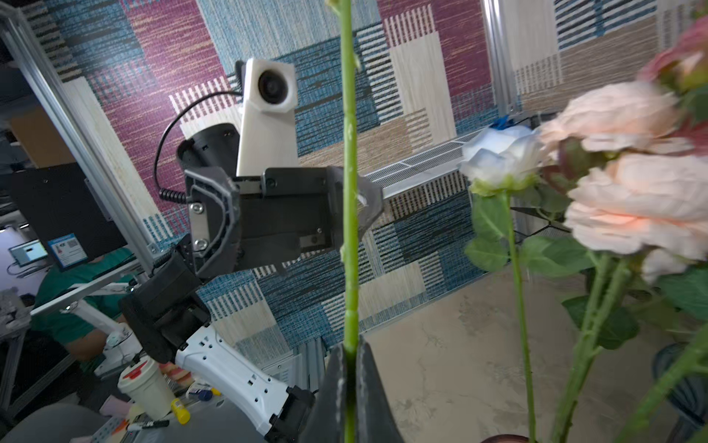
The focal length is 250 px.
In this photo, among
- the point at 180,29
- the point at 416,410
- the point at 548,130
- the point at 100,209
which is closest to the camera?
the point at 548,130

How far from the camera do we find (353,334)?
0.084 m

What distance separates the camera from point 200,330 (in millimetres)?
408

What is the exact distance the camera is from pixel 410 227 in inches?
29.75

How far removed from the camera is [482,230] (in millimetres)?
263

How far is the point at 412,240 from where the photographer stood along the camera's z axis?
30.09 inches

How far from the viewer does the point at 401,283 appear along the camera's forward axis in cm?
79.1

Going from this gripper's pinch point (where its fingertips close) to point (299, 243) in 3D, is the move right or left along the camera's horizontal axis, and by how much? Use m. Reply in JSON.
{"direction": "left", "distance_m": 0.038}

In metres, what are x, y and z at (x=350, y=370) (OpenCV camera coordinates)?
(0.000, 0.047, 0.083)

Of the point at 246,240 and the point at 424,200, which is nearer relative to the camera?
the point at 246,240

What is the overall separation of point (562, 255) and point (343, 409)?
22.1 cm

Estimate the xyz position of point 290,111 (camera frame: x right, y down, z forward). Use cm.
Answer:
(-4.6, -7.8, 19.4)

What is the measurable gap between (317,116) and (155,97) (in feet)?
1.192

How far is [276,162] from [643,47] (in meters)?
0.646

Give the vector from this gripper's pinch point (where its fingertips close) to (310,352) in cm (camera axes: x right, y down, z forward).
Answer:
(-11.5, 31.8, 63.8)

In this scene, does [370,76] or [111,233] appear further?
[111,233]

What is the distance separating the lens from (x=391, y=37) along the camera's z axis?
0.625 metres

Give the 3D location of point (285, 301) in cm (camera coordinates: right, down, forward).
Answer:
(-18.9, 22.7, 73.2)

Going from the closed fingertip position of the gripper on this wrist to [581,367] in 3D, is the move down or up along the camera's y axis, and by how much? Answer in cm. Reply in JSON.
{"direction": "down", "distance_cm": 4.9}

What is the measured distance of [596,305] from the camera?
173 millimetres

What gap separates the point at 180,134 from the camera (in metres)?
0.583

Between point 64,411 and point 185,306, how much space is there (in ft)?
3.200

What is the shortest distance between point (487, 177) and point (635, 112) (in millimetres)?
98

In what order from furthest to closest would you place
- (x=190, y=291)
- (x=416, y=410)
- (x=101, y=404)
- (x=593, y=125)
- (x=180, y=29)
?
(x=101, y=404)
(x=180, y=29)
(x=416, y=410)
(x=190, y=291)
(x=593, y=125)

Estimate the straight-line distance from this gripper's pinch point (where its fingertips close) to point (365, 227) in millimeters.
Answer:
74

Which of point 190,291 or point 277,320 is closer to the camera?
point 190,291

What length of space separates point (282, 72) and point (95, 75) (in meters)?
0.635
